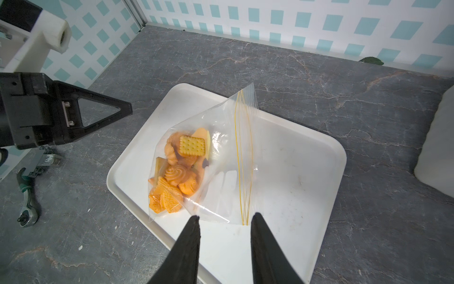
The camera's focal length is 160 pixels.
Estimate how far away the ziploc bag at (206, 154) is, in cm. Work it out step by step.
Real size ≈ 21.3 cm
Opposite edges: (153, 156), (257, 153)
Size in pixels = √((257 − 153)² + (156 − 153)²) = 104 px
Depth = focal length × real size / size in pixels = 160 × 21.3 / 104 = 32.8 cm
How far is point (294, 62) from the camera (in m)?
0.37
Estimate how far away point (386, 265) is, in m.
0.20
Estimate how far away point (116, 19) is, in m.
0.57
